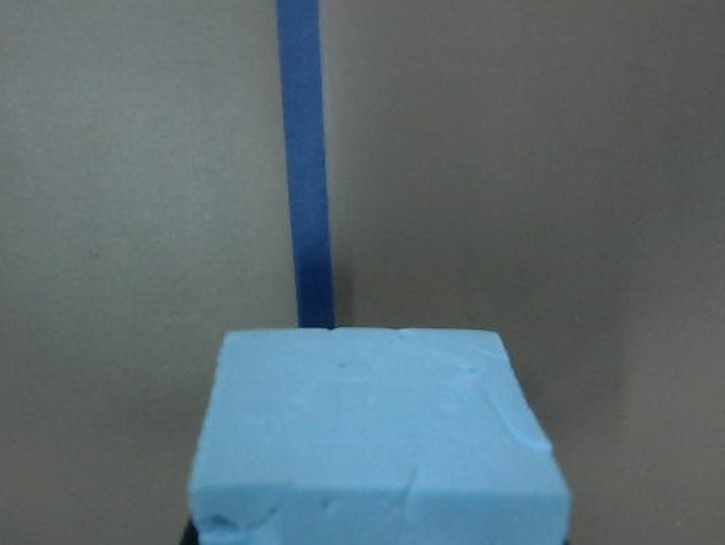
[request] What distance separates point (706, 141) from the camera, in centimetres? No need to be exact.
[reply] About 18 cm from the camera.
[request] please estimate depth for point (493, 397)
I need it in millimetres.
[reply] Approximately 142 mm.
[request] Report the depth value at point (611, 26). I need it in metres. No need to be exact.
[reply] It's roughly 0.18 m from the lens.
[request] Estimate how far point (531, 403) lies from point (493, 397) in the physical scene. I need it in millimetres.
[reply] They're about 74 mm apart.
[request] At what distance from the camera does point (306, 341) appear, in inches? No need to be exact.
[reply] About 6 in.
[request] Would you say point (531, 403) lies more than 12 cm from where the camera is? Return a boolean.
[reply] true
